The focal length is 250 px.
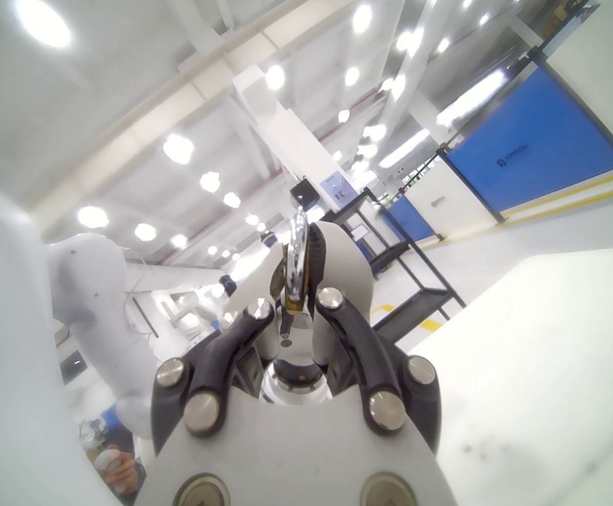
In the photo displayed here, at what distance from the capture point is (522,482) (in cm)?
22.2

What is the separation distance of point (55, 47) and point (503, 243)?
4.673 meters

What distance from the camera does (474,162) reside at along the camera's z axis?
2544 millimetres

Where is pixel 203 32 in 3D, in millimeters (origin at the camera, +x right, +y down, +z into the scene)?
(-1197, -2552, 2617)

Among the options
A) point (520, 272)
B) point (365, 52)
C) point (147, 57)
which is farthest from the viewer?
point (365, 52)

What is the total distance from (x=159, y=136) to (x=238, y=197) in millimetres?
2835

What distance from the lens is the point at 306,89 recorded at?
405.4 cm

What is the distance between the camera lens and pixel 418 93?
5240 millimetres

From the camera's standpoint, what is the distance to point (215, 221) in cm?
594.4

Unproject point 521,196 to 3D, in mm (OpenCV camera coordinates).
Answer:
(2161, -563, 2379)

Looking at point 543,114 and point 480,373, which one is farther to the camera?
point 543,114

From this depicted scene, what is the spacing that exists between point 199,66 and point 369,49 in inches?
114.95

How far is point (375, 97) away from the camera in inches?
202.82

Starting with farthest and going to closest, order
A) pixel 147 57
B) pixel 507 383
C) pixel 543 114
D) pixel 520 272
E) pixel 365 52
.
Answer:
pixel 365 52 > pixel 147 57 > pixel 543 114 > pixel 520 272 > pixel 507 383

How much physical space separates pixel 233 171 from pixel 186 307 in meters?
3.540

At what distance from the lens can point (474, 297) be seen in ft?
6.384

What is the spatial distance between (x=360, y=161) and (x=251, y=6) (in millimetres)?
4197

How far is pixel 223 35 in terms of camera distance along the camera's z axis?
2813 mm

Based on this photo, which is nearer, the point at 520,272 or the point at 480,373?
the point at 480,373

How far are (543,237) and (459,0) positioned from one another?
14.345ft

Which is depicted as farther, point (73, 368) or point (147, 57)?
point (73, 368)

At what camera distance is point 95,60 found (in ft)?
7.523

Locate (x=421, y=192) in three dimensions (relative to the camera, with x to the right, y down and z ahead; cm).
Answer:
(164.2, -87.0, 348.7)
